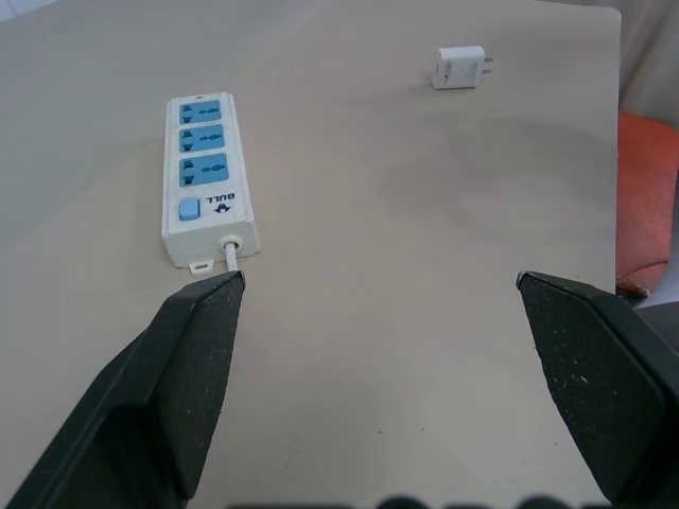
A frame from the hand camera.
> where is the blue switch at (189, 206) relative to the white charger at (458, 69) in camera left/right, up/down, forward/back terms?
Left by 8.3 inches, then down by 6.3 inches, then back by 6.7 inches.
> Does the width of the white charger at (458, 69) fall short of 0.85 inches? Yes or no?
No.
